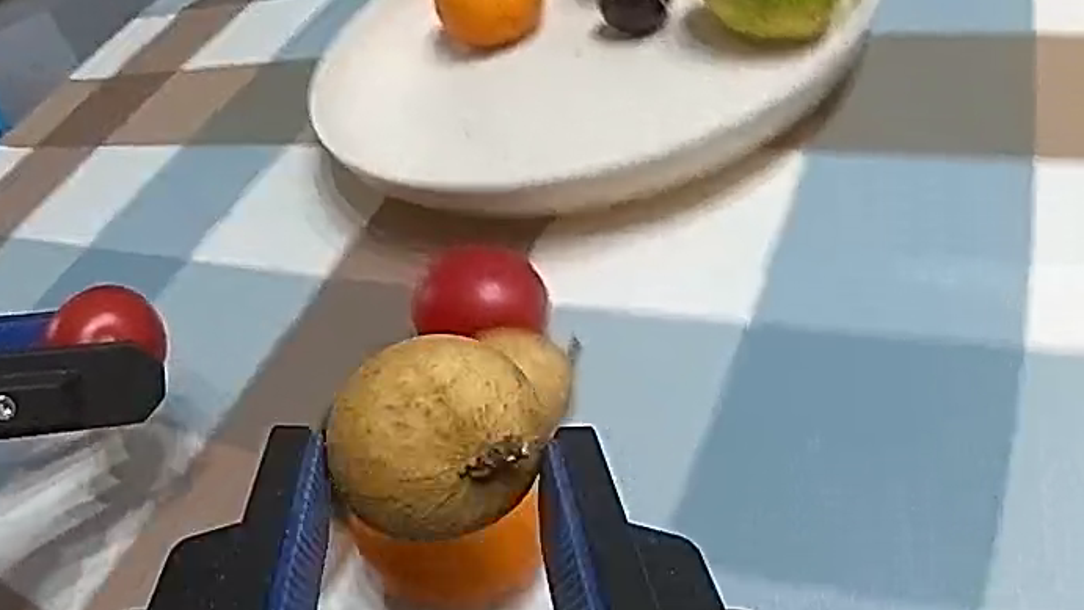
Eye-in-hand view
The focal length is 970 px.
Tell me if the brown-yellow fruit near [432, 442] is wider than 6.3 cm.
No

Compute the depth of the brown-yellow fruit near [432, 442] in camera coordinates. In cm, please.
The picture puts the brown-yellow fruit near [432, 442] at a depth of 11.9 cm.

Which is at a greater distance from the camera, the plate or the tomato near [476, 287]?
Seen from the camera, of the plate and the tomato near [476, 287] the further one is the plate.

